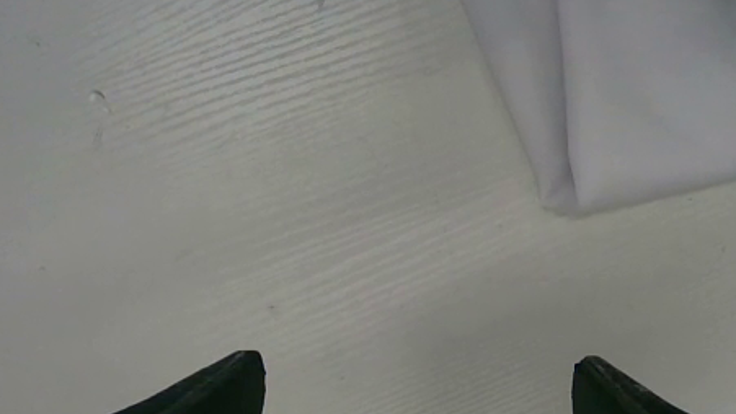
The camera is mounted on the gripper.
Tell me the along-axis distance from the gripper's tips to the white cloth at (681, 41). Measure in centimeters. Around 15.3 cm.
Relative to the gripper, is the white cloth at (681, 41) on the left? No.
